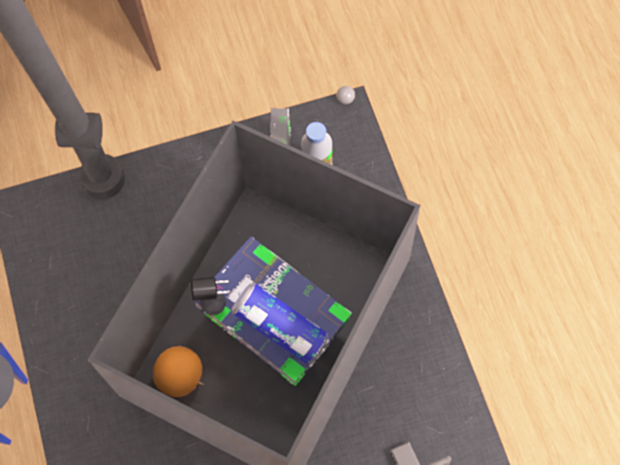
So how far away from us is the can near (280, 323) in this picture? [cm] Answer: 139 centimeters
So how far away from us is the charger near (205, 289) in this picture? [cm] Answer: 142 centimeters
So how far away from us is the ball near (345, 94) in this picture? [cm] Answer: 169 centimeters
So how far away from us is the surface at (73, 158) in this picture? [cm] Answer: 259 centimeters
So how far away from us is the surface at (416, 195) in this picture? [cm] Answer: 253 centimeters
